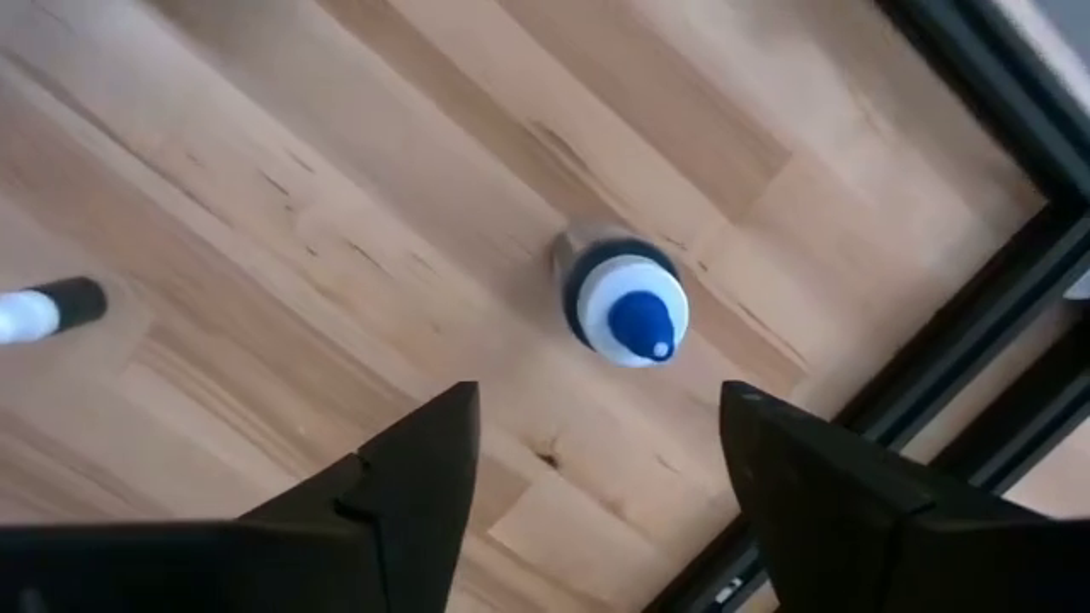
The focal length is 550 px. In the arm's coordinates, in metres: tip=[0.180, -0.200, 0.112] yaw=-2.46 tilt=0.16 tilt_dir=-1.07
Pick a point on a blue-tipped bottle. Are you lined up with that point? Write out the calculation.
Blue-tipped bottle: at (625, 303)
Spot straight below the gripper: (589, 355)
Offset right in the image ≈ 0.008 m
Offset up in the image ≈ 0.015 m
Image right, in the arm's axes = (cos(yaw), sin(yaw)) = (cos(-2.46), sin(-2.46)) = (-0.777, -0.630)
Image up, in the arm's axes = (-sin(yaw), cos(yaw)) = (0.630, -0.777)
Move = offset right × image right + offset up × image up = 0.008 × (-0.777, -0.630) + 0.015 × (0.630, -0.777) = (0.003, -0.017) m
New position = tip + move = (0.180, -0.200) + (0.003, -0.017) = (0.183, -0.217) m
Distance to move = √(0.003² + (-0.017)²) = 0.017 m
Lined up (within 0.02 m)? 0.017 < 0.02, so yes
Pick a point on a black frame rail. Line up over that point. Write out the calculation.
Black frame rail: at (1005, 256)
Spot straight below the gripper: (589, 355)
Offset right in the image ≈ 0.184 m
Offset up in the image ≈ 0.016 m
Image right, in the arm's axes = (cos(yaw), sin(yaw)) = (cos(-2.46), sin(-2.46)) = (-0.777, -0.630)
Image up, in the arm's axes = (-sin(yaw), cos(yaw)) = (0.630, -0.777)
Move = offset right × image right + offset up × image up = 0.184 × (-0.777, -0.630) + 0.016 × (0.630, -0.777) = (-0.133, -0.128) m
New position = tip + move = (0.180, -0.200) + (-0.133, -0.128) = (0.047, -0.328) m
Distance to move = √((-0.133)² + (-0.128)²) = 0.185 m
Already lined up (within 0.02 m)? 0.185 ≥ 0.02, so no
